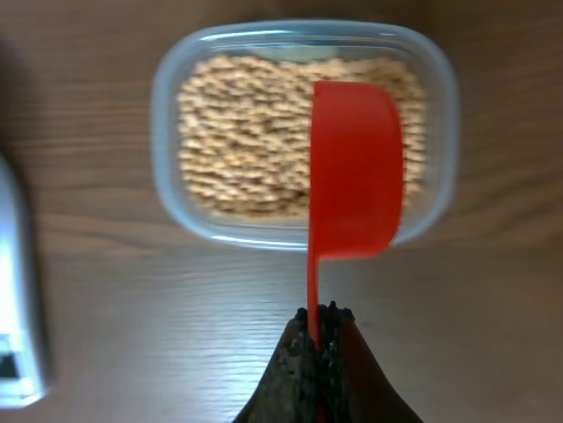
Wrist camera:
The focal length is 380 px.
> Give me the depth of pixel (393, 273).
~27.5 centimeters.
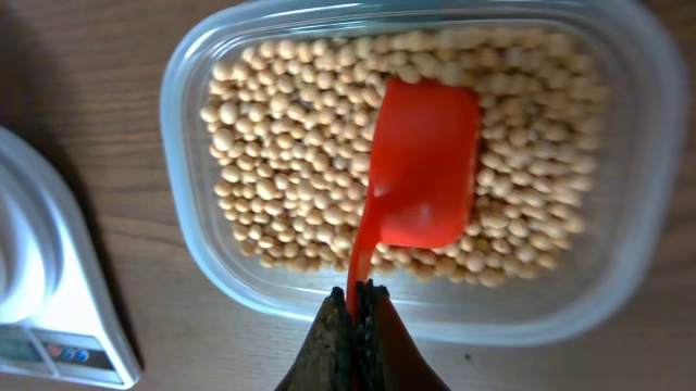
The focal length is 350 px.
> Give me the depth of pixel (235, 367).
~26.7 centimeters.
